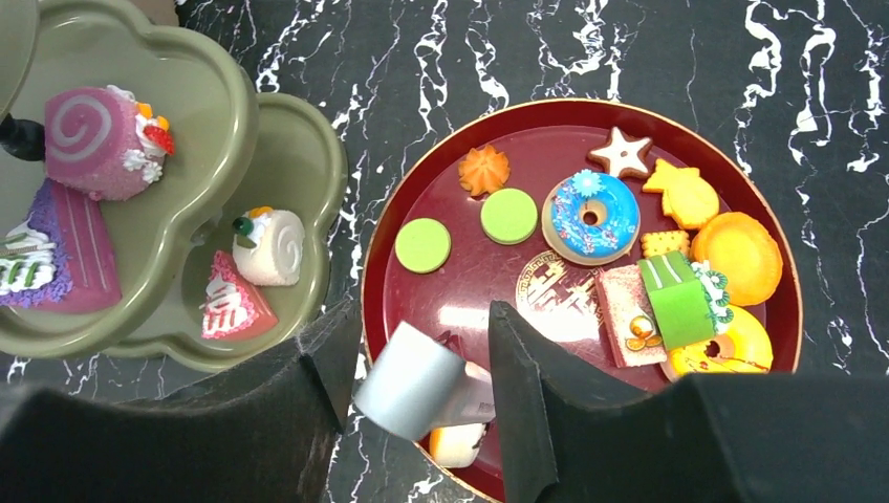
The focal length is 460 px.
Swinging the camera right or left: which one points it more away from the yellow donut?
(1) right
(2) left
2
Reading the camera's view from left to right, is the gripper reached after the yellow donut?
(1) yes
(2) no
2
